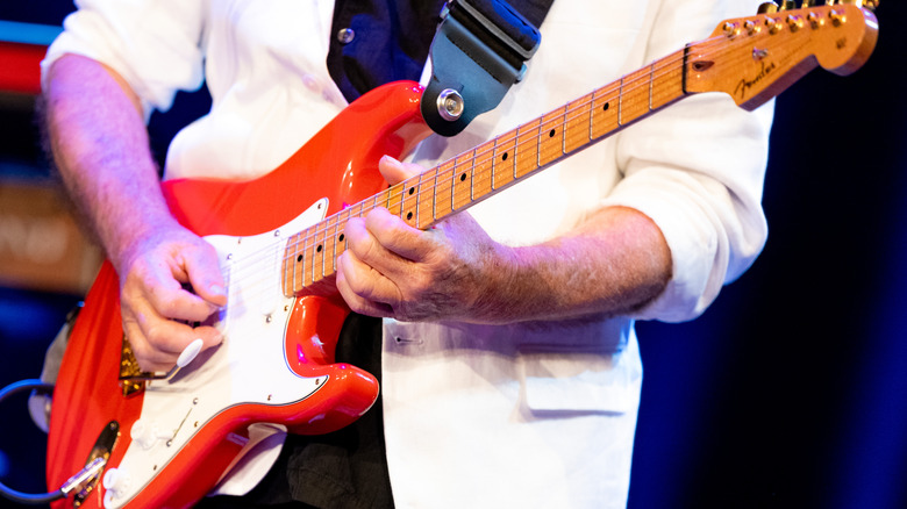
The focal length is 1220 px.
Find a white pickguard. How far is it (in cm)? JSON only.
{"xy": [225, 361], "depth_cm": 113.3}
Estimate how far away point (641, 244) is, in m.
1.099
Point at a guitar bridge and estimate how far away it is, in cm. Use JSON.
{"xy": [130, 371], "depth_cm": 120.4}
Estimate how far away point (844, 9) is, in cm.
85.2
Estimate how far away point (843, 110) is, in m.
1.402
